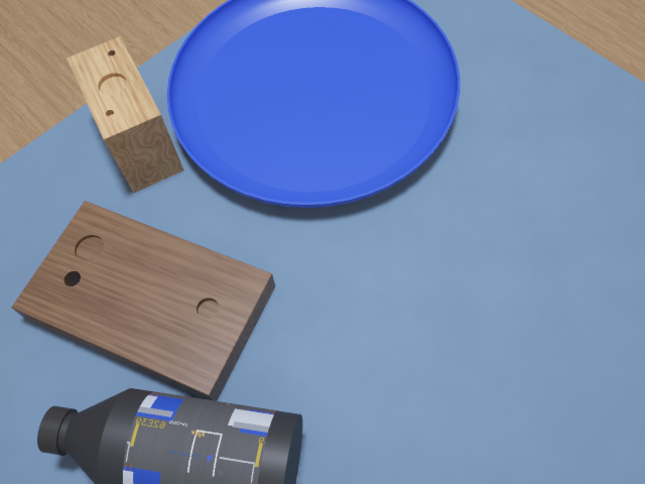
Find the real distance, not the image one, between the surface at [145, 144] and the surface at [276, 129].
approx. 5 in
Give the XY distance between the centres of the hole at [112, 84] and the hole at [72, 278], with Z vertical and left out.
approx. 6 in
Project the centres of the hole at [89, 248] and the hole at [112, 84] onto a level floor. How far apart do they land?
approx. 5 in
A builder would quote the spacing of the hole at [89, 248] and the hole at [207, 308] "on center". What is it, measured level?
approx. 4 in
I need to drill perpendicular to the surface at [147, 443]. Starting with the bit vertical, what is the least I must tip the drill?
approx. 6 degrees
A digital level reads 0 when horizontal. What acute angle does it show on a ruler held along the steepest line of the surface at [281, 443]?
approx. 15 degrees
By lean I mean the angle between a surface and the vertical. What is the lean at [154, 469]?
approx. 59 degrees
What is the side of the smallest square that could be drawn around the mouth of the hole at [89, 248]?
approx. 1 in
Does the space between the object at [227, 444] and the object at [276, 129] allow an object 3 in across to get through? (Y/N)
Y
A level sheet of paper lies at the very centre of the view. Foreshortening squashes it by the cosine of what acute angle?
approx. 28 degrees
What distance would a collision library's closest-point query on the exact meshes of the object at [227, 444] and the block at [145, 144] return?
approx. 7 in
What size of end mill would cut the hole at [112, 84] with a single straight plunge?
approx. 1 in
